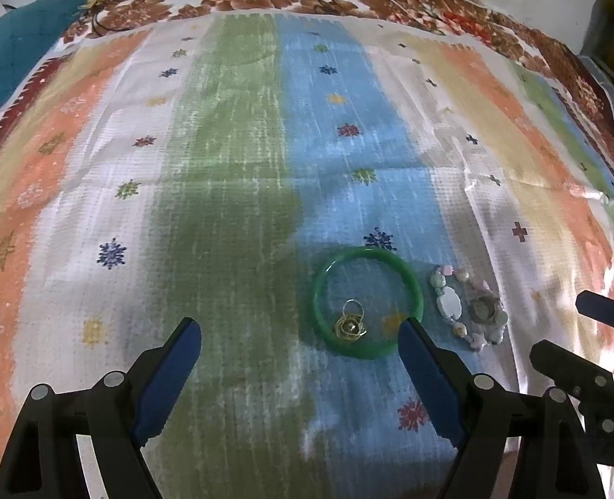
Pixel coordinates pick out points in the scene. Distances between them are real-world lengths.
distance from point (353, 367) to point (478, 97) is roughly 40 cm
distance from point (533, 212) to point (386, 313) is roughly 20 cm
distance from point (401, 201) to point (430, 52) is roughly 37 cm
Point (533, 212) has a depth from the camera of 23 cm.
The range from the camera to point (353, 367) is 16 cm.
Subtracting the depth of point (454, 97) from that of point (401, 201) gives -9 cm.
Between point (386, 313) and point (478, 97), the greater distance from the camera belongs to point (478, 97).
